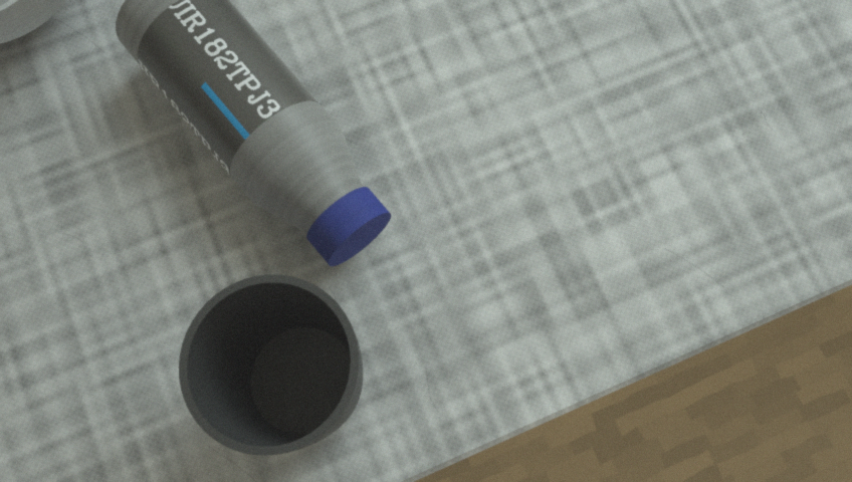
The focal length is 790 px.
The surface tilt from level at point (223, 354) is 87 degrees.
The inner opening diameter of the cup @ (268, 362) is 4.8 cm.
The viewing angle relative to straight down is 14 degrees.
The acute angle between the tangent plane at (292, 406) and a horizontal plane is 0 degrees.
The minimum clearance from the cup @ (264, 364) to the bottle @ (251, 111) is 1.8 cm.
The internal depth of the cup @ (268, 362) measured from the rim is 7.0 cm.
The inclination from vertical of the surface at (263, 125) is 85 degrees.
